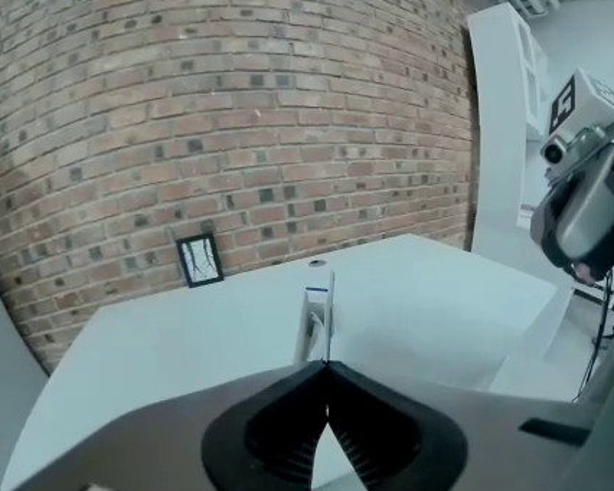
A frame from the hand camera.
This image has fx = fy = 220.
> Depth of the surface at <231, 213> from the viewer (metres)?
~0.65 m
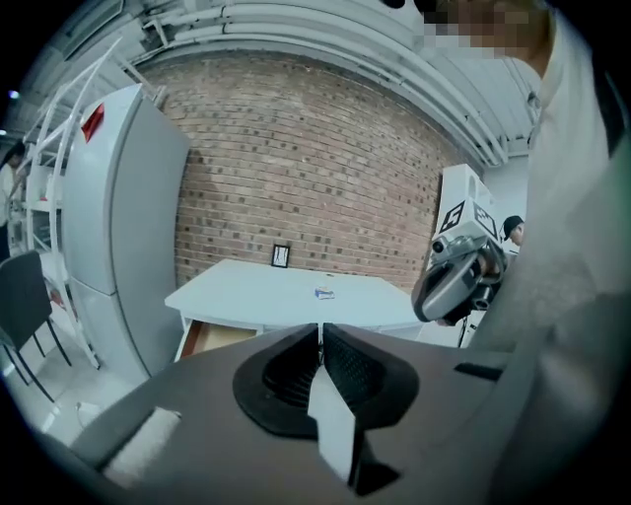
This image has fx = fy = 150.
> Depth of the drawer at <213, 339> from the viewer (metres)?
~0.52 m
